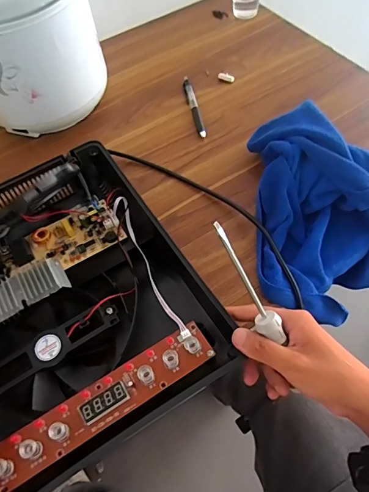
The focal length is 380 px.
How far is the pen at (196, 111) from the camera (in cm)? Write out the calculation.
Edge pixels: (184, 78), (204, 138)
Physical size across the line of sight ≈ 10.3 cm
Size in pixels = √((204 - 184)² + (138 - 78)²) = 63 px
Distance = focal length · physical size / size in pixels = 380 · 10.3 / 63 = 62.1 cm
